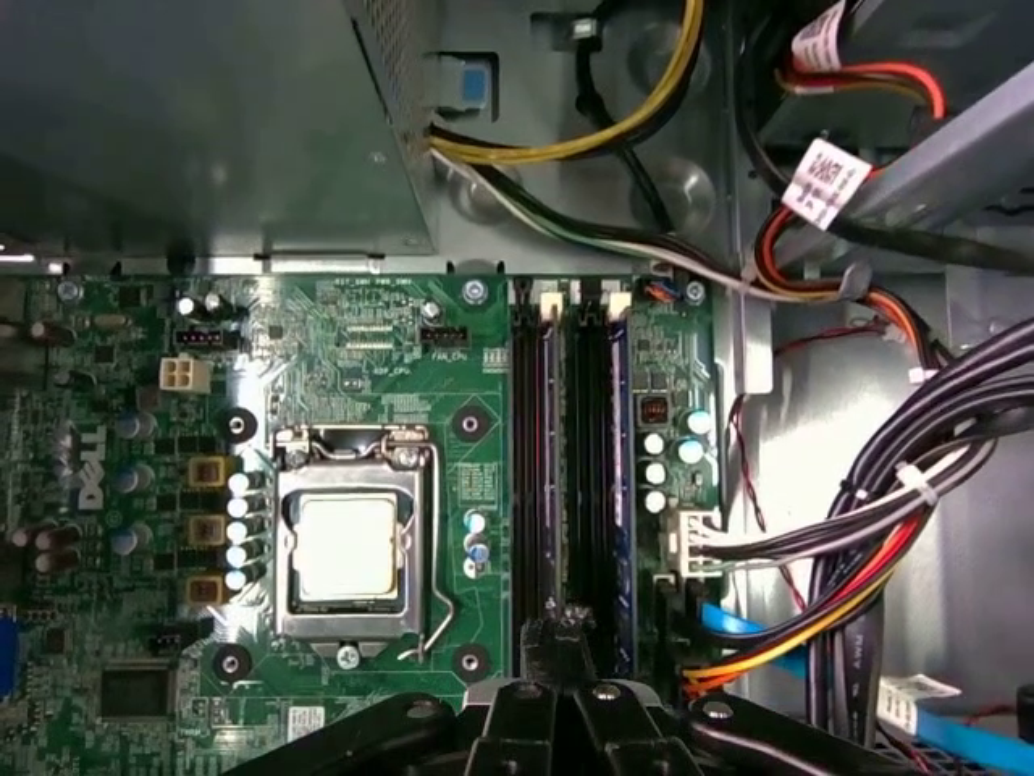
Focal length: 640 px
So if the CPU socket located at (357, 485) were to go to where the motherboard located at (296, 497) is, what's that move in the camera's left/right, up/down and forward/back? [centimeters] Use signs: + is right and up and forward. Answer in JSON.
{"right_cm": -1.9, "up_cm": -0.4, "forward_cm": -0.1}

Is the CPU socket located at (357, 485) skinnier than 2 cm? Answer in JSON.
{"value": false}

